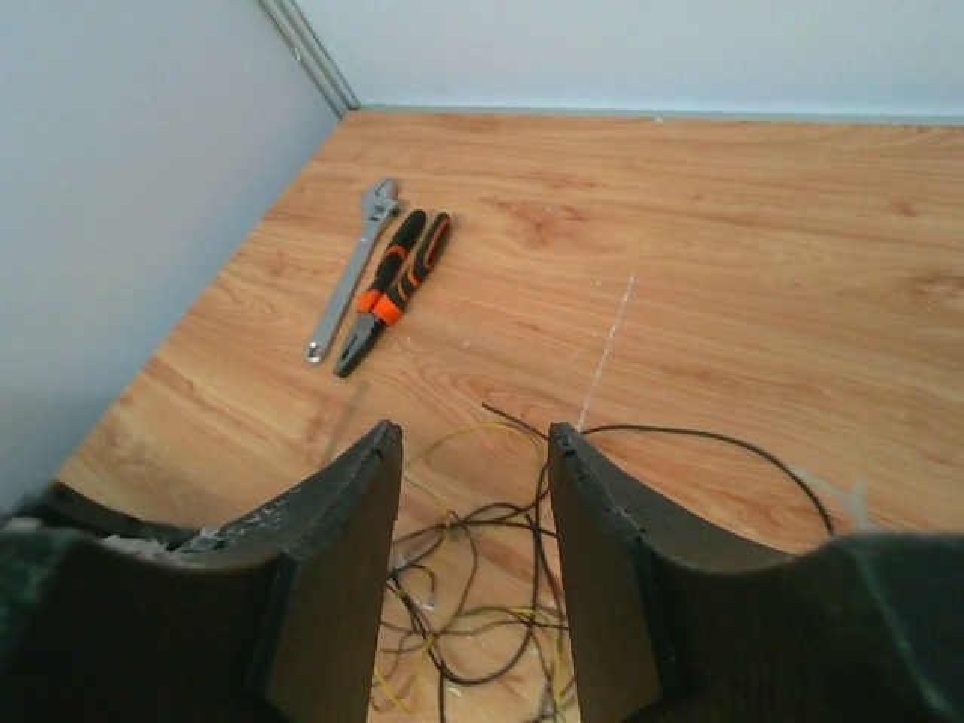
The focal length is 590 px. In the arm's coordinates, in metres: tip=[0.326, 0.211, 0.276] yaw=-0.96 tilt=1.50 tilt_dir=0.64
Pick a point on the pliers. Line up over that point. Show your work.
Pliers: pixel (383, 302)
Where the gripper would land: (640, 632)
Gap right in the image ~ -0.193 m
Gap up in the image ~ 0.305 m
Image right, in the arm's axes = (cos(yaw), sin(yaw)) = (cos(-0.96), sin(-0.96)) = (0.574, -0.819)
Image up, in the arm's axes = (-sin(yaw), cos(yaw)) = (0.819, 0.574)
Move = gap right * image right + gap up * image up = -0.193 * (0.574, -0.819) + 0.305 * (0.819, 0.574) = (0.139, 0.333) m
Goal = tip + move = (0.326, 0.211) + (0.139, 0.333) = (0.465, 0.544) m
Distance to move = sqrt(0.139**2 + 0.333**2) = 0.361 m
Lined up before moving (within 0.02 m)? 0.361 >= 0.02, so no
